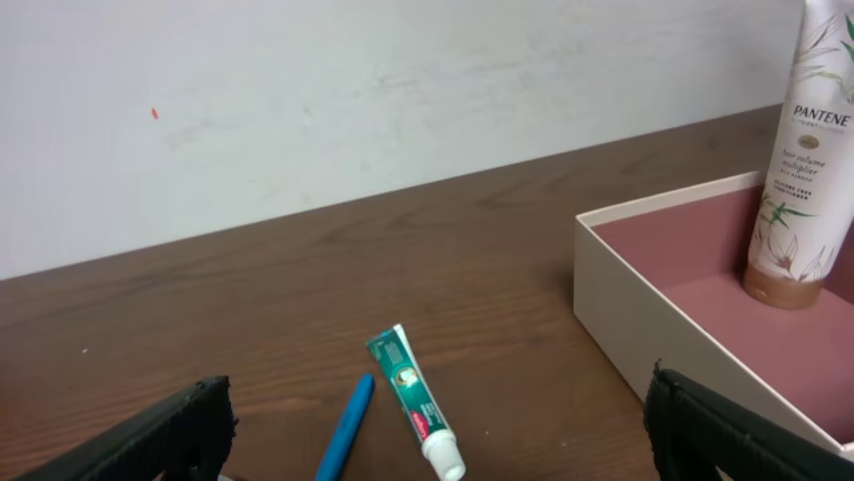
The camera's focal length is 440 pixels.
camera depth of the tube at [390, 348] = 33.3 centimeters
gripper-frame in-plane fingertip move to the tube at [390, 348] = left 3.0 centimeters, then down 14.8 centimeters
